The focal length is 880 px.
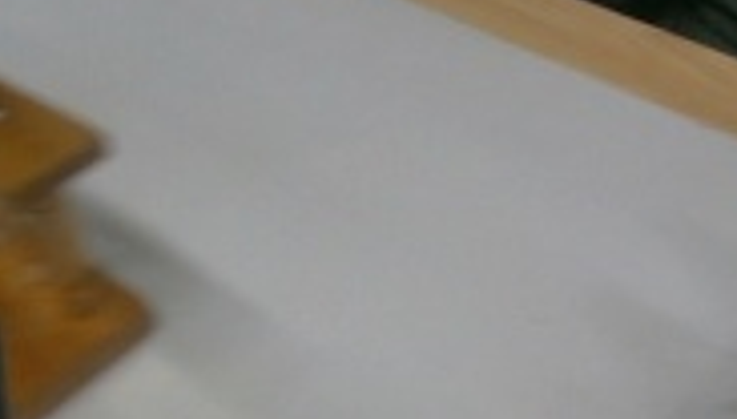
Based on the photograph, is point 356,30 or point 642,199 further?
point 356,30

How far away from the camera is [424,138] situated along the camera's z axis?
402mm

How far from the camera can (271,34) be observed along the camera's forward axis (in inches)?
18.74

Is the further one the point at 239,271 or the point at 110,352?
the point at 239,271

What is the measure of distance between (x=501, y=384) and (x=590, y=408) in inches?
1.17

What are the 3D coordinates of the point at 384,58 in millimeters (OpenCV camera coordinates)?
(8, -75, 455)

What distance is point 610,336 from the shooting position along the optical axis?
0.309m

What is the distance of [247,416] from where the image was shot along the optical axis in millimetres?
283

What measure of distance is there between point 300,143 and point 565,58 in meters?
0.171

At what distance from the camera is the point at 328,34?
475 millimetres

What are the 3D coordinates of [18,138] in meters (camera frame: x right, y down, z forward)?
(-0.104, -0.021, 0.258)

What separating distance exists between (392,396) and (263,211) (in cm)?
11.0

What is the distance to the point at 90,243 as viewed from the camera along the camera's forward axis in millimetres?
349

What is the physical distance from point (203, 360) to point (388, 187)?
0.117m

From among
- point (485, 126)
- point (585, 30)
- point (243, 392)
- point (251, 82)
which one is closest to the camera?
point (243, 392)

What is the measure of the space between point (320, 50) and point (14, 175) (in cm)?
24.1

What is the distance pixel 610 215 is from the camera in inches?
14.15

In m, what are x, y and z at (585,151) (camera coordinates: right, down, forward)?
(0.095, -0.025, 0.393)

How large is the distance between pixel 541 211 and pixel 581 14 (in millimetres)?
209

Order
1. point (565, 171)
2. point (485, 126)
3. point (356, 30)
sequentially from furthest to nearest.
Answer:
1. point (356, 30)
2. point (485, 126)
3. point (565, 171)

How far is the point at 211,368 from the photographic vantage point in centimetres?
30.0

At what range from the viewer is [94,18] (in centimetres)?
49.2

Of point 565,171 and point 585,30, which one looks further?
point 585,30
